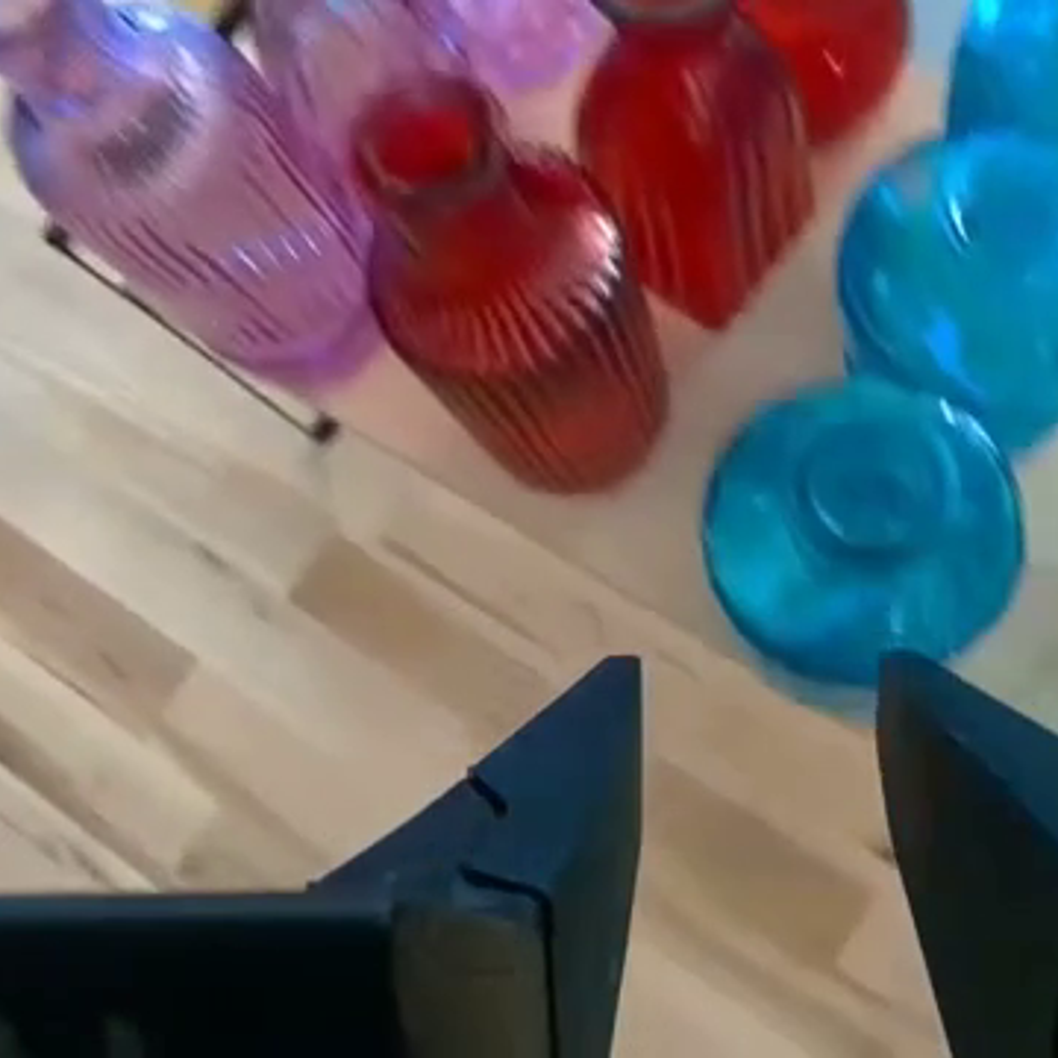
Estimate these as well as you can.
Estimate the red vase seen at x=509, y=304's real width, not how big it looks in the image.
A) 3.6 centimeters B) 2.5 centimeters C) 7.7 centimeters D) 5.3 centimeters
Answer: D
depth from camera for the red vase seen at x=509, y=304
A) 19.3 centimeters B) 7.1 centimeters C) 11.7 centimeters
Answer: A
